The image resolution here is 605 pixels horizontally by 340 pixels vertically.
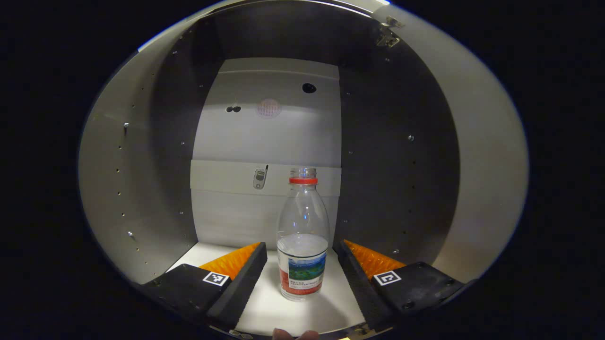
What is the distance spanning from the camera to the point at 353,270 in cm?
8.9

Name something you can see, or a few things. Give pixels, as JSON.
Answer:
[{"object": "clear plastic bottle", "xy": [303, 236]}]

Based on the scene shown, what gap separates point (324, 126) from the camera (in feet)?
1.129

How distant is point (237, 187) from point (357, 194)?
0.244 m

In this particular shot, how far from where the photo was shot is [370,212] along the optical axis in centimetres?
21.3

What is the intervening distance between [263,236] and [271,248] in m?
0.043

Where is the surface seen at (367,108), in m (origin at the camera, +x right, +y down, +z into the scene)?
(0.121, -0.130, 0.233)

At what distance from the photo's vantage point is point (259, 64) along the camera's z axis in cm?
31.5

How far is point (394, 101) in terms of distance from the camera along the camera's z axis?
0.159 metres

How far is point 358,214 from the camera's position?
250mm

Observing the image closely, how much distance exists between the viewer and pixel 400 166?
0.159m

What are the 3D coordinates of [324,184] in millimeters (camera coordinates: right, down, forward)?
(54, 34, 332)

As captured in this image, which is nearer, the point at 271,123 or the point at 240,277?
the point at 240,277

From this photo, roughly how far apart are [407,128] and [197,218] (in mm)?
443

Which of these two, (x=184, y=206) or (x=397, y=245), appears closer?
(x=397, y=245)

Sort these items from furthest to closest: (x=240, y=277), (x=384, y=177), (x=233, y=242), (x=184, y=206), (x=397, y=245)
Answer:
(x=233, y=242), (x=184, y=206), (x=384, y=177), (x=397, y=245), (x=240, y=277)

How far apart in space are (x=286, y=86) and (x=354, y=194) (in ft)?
1.089

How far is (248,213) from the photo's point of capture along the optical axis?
306 mm
